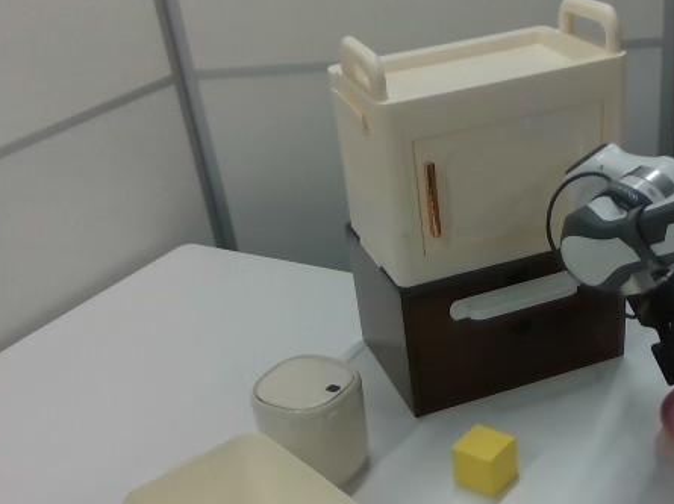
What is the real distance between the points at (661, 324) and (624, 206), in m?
0.21
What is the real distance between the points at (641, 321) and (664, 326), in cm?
3.3
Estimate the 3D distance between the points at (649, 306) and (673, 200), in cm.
27.8
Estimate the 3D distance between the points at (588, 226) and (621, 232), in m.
0.05
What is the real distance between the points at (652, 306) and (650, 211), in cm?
25.6
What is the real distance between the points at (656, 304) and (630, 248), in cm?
21.5
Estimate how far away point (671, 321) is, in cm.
116.8
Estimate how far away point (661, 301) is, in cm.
115.9
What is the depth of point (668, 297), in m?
1.16
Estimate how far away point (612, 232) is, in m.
0.97
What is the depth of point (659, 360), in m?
1.16
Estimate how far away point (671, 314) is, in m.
1.16
